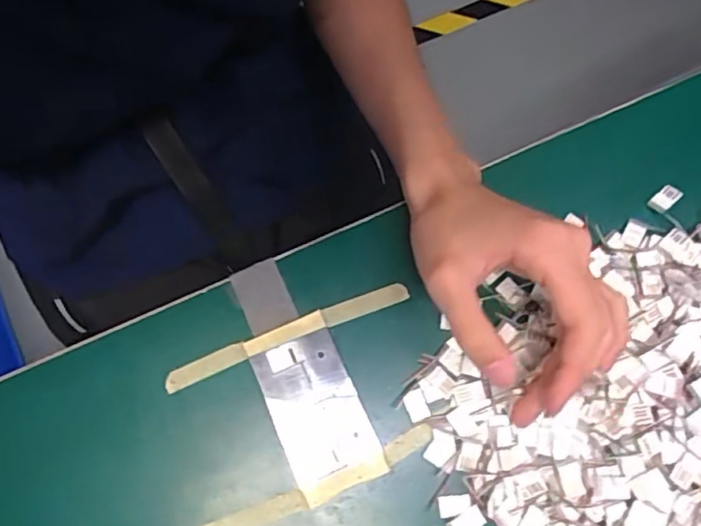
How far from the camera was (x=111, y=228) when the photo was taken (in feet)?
1.56

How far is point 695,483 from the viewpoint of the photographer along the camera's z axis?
1.074 feet

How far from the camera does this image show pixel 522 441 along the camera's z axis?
1.113ft

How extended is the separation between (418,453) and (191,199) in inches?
10.38

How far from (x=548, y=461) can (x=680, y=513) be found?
7.4 centimetres

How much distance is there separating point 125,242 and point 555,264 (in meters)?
0.34

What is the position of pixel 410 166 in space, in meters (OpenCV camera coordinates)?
(0.035, -0.056, 0.349)

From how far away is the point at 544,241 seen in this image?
11.08 inches

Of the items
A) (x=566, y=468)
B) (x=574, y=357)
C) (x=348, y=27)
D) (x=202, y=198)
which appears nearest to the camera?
(x=574, y=357)

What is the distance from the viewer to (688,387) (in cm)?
33.9

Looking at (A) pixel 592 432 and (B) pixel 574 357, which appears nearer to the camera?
(B) pixel 574 357

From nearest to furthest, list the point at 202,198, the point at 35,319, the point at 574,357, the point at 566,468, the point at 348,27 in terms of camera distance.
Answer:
the point at 574,357 → the point at 566,468 → the point at 348,27 → the point at 202,198 → the point at 35,319

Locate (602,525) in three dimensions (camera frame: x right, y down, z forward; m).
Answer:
(0.138, 0.144, 0.329)

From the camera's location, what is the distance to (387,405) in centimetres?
35.6

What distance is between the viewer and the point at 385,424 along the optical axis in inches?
13.89

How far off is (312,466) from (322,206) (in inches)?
8.91

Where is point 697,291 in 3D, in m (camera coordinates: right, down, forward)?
(0.207, 0.017, 0.358)

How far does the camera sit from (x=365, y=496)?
13.58 inches

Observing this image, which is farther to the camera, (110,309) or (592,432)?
(110,309)

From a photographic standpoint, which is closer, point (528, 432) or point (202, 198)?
point (528, 432)

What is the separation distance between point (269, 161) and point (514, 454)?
28.8 centimetres

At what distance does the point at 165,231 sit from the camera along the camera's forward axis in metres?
0.48

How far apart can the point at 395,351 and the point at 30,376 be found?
241mm
